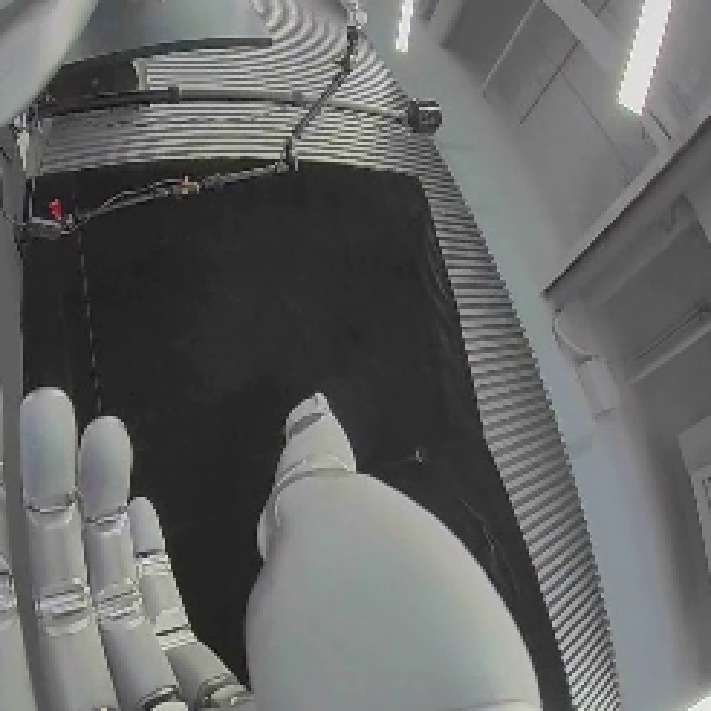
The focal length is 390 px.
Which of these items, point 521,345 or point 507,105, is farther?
point 507,105

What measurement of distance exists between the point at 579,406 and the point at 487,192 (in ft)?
3.335

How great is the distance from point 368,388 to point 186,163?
0.730 m

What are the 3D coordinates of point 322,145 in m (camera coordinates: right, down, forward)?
(-0.105, -0.661, 1.492)

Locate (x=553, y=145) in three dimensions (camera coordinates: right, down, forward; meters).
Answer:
(1.460, -1.257, 2.664)

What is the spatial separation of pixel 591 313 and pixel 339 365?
5.774 ft

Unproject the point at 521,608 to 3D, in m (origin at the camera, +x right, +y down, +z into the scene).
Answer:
(0.601, 0.645, 1.172)

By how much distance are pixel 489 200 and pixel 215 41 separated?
1817 mm

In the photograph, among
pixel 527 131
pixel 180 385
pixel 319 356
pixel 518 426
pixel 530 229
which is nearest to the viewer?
pixel 180 385

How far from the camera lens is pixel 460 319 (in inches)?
60.01

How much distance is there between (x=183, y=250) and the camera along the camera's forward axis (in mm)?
967

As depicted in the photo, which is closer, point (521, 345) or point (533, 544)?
point (533, 544)

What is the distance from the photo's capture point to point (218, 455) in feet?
2.777

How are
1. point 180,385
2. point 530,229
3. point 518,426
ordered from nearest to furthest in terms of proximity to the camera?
point 180,385, point 518,426, point 530,229

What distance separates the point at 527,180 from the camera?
2526mm

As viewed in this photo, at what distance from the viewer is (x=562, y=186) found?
262.5cm

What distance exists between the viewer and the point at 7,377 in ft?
1.275

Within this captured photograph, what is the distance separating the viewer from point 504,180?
2.334 meters

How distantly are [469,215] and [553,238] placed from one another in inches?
31.66

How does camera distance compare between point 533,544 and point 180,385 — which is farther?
point 533,544

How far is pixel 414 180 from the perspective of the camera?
1.630m

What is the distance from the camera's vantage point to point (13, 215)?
481mm

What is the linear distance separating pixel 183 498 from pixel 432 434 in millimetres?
780
